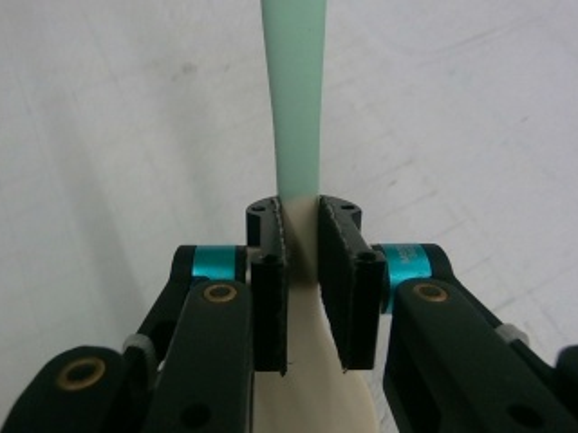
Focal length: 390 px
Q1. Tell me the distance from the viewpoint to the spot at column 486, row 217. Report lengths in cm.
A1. 19 cm

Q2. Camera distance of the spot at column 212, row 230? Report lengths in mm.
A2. 179 mm

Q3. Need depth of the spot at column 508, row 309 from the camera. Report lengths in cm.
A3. 18 cm

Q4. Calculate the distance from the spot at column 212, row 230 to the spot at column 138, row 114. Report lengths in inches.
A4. 3 in

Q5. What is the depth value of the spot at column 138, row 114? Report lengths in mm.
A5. 201 mm

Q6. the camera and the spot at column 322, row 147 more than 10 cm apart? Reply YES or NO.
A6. YES

